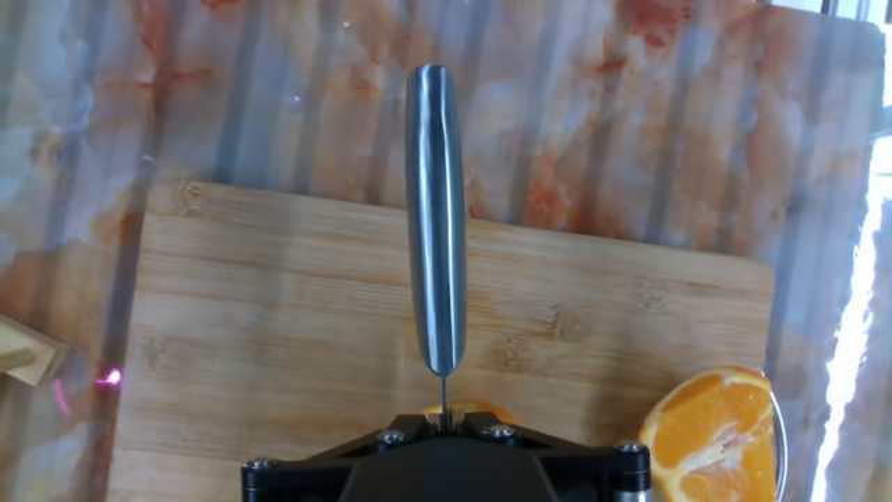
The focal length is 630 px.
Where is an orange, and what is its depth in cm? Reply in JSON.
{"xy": [707, 431], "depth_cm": 30.8}
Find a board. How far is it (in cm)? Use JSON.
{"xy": [273, 368], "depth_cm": 32.8}
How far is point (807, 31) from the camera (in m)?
0.369
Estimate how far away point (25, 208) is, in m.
0.335
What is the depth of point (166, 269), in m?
0.324
